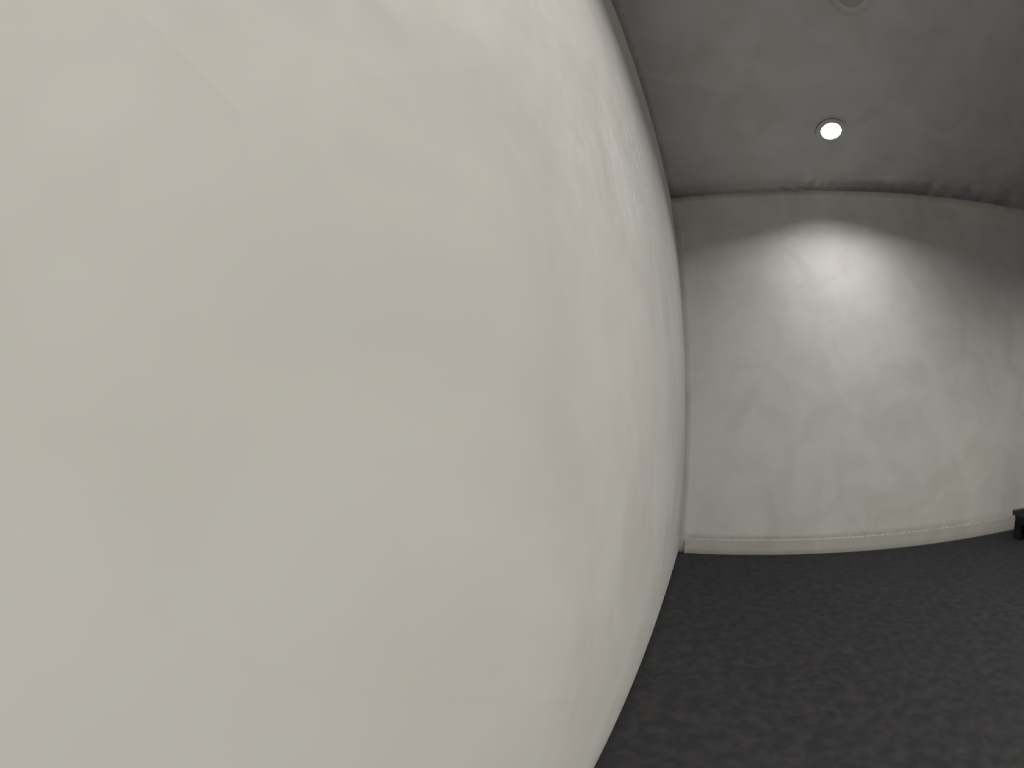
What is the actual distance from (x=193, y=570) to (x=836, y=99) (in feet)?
11.087

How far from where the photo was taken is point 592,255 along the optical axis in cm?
46.6

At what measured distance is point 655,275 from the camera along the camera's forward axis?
1.157 metres

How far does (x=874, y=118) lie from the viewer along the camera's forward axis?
1.584m

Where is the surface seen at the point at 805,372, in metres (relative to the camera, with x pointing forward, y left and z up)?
(2.484, -2.210, 0.087)

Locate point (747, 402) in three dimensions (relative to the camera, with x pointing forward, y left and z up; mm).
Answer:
(2665, -1760, -138)

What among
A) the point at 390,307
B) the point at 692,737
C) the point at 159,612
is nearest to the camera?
the point at 159,612

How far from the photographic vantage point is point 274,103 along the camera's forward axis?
0.333ft

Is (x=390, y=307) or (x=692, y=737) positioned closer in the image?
(x=390, y=307)

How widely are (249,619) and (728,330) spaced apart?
328.6 cm

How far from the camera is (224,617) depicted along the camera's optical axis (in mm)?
87

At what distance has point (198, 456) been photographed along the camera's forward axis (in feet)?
0.290

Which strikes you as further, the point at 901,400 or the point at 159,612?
the point at 901,400

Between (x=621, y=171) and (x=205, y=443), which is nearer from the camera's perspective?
(x=205, y=443)

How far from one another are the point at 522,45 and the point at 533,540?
45.4 centimetres

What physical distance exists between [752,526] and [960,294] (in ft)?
9.184

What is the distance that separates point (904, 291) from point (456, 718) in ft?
12.763

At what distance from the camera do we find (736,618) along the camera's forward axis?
1.341 meters

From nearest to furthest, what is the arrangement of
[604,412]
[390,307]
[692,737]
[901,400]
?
[390,307] → [604,412] → [692,737] → [901,400]

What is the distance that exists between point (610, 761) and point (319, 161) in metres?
1.061

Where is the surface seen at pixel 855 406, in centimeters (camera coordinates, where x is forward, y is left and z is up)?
(224.9, -256.8, -16.8)

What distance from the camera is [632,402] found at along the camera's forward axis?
67.8cm

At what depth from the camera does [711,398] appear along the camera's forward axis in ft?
9.183
